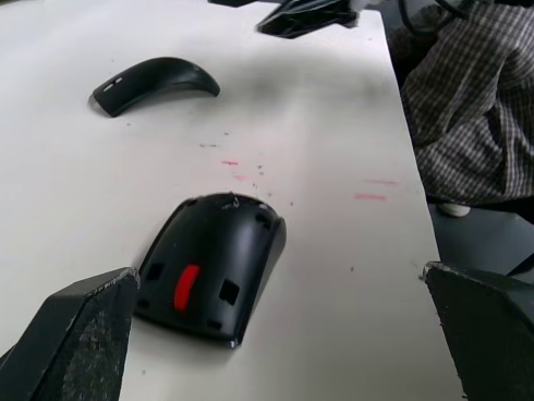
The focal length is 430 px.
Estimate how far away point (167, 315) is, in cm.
18.9
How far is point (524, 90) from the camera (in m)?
0.752
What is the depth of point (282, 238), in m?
0.239
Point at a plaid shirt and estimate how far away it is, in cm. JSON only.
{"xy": [487, 132], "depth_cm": 78.7}
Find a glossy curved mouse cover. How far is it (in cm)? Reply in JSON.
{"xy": [209, 263], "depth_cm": 20.0}
